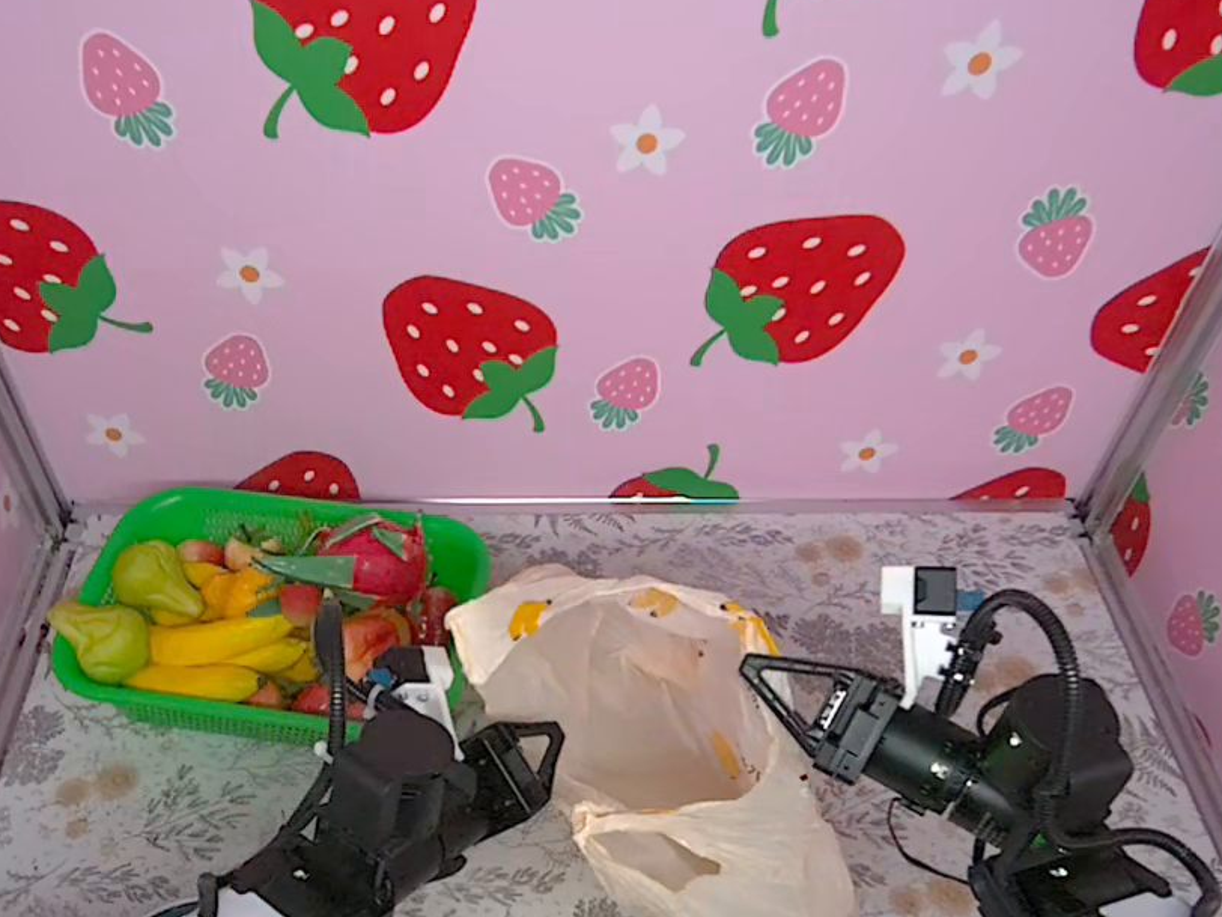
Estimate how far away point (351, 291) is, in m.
1.070
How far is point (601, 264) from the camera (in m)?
1.049
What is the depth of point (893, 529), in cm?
123.3
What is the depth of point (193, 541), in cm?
112.5
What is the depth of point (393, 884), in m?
0.664
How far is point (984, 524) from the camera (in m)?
1.241
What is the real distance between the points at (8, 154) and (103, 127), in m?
0.093
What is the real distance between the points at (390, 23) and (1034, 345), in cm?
70.5
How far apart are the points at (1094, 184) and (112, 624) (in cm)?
97.0
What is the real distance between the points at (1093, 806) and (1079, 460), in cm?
74.2
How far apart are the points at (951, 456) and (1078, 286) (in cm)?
22.7
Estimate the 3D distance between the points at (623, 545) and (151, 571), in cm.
49.6
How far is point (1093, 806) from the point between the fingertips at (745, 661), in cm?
22.7
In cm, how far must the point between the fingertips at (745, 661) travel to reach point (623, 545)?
47.7
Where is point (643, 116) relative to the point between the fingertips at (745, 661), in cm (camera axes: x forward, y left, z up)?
19.5, 4.8, 45.9
